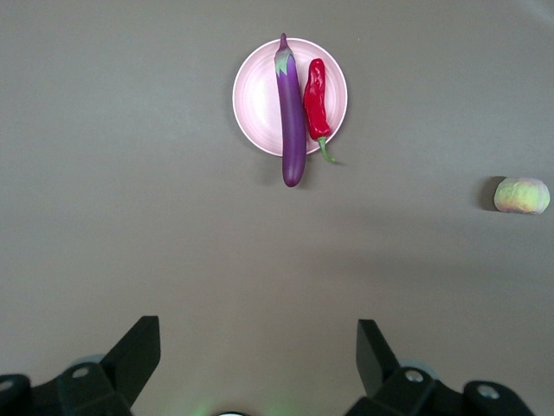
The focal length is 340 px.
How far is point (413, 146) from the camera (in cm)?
61.3
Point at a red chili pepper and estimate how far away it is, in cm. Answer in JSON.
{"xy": [314, 93], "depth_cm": 55.6}
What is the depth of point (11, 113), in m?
0.614
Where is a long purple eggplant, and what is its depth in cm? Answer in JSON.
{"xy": [293, 121], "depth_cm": 55.3}
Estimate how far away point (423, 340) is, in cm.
66.9
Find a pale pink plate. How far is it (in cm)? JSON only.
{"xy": [256, 108], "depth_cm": 60.0}
